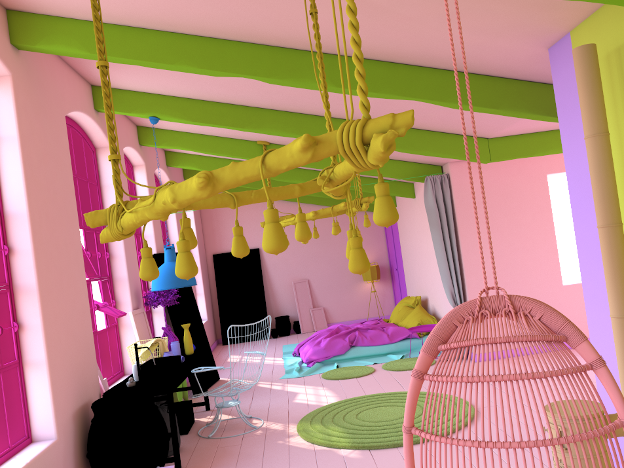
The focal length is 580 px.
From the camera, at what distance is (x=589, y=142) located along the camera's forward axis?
3271 mm

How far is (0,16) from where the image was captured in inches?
178

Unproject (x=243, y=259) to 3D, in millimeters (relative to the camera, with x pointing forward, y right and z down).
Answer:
(14247, -1676, 629)

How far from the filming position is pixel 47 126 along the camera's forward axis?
5.15 metres

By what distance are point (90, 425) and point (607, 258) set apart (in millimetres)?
4406

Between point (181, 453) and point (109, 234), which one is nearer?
point (109, 234)

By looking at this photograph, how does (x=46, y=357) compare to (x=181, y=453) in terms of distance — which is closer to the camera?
(x=46, y=357)

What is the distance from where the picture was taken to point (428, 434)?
211 centimetres

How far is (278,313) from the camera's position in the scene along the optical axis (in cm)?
1431

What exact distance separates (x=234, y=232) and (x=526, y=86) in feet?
9.69

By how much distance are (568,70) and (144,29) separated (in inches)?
126

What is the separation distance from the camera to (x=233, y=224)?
14.4 meters

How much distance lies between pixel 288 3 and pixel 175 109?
123 inches

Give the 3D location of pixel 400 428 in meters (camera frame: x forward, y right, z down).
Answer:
(5.68, 0.87, 1.91)

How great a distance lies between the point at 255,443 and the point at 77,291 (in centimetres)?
237

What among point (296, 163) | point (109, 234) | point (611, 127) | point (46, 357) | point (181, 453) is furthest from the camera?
point (181, 453)

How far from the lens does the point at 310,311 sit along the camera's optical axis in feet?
46.5

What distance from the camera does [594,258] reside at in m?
3.87

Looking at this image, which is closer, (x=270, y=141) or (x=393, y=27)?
(x=393, y=27)

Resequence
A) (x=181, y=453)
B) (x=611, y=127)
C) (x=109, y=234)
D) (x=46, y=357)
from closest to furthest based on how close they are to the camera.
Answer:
1. (x=109, y=234)
2. (x=611, y=127)
3. (x=46, y=357)
4. (x=181, y=453)

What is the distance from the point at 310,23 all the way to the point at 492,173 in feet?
16.8

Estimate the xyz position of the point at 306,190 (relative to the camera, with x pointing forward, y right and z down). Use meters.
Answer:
(3.41, -0.03, -0.26)

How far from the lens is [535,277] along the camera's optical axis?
27.9 ft
